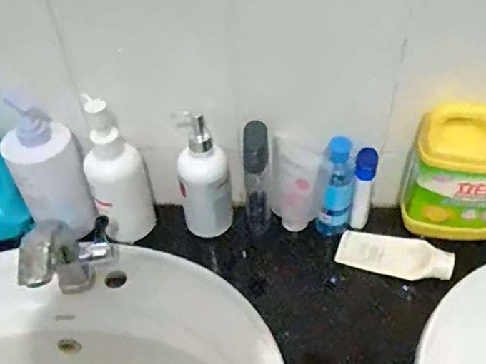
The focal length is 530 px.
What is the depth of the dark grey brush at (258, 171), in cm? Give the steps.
Opposite edges: (255, 119), (257, 236)
True size across the view ≈ 15.6 cm
Apparent size = √((257 - 255)² + (236 - 119)²) = 117 px
Depth = focal length × true size / apparent size = 530 × 15.6 / 117 = 70.7 cm
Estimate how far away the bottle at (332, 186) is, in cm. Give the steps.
Opposite edges: (341, 136), (329, 236)
True size across the view ≈ 13.8 cm
Apparent size = √((341 - 329)² + (236 - 136)²) = 101 px
Depth = focal length × true size / apparent size = 530 × 13.8 / 101 = 72.4 cm
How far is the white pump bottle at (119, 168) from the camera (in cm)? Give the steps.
Opposite edges: (83, 93), (133, 242)
True size across the view ≈ 20.3 cm
Apparent size = √((133 - 83)² + (242 - 93)²) = 157 px
Depth = focal length × true size / apparent size = 530 × 20.3 / 157 = 68.5 cm
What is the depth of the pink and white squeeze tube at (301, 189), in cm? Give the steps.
Opposite edges: (298, 143), (291, 231)
True size across the view ≈ 12.3 cm
Apparent size = √((298 - 291)² + (231 - 143)²) = 88 px
Depth = focal length × true size / apparent size = 530 × 12.3 / 88 = 74.1 cm
